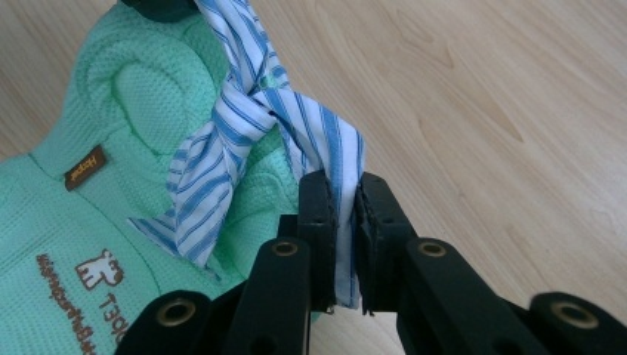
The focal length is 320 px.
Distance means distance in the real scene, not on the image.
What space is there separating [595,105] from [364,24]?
18.0 centimetres

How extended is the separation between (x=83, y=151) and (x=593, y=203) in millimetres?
301

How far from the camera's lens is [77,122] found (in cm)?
13.0

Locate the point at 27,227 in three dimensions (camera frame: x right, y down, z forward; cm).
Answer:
(-13.2, 2.3, 14.8)

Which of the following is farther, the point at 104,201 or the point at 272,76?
the point at 104,201

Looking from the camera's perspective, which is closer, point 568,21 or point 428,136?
point 428,136

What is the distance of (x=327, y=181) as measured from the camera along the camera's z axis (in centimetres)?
8.4

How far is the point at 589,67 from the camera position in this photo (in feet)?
0.796

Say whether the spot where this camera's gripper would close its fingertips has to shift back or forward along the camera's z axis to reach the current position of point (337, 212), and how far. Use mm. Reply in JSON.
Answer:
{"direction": "back", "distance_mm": 29}

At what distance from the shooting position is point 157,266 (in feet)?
0.485

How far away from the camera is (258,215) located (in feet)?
0.326

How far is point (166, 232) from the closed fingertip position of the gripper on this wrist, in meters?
0.077

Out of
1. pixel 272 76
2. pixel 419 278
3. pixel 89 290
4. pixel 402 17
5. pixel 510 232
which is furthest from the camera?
pixel 402 17

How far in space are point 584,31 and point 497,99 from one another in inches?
3.99

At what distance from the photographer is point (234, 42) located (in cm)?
9.0

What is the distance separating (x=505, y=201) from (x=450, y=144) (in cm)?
5.2

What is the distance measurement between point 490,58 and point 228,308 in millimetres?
257

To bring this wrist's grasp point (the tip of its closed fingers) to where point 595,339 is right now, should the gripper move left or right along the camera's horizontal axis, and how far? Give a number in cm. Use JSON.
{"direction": "right", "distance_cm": 3.4}

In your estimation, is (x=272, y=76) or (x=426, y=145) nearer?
(x=272, y=76)

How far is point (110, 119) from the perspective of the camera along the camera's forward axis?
4.98 inches

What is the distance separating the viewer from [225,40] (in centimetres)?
9.0

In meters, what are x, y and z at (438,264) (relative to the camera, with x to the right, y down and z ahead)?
(0.025, 0.017, 0.064)

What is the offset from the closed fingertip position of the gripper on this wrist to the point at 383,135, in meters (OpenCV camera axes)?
(0.039, -0.035, 0.104)

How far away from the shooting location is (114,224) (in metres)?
0.154

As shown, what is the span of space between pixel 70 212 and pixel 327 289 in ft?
0.467

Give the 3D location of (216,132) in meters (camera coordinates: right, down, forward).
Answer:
(-0.028, -0.013, 0.093)

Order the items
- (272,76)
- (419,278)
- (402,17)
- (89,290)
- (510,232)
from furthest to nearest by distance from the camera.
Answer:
(402,17), (510,232), (89,290), (272,76), (419,278)
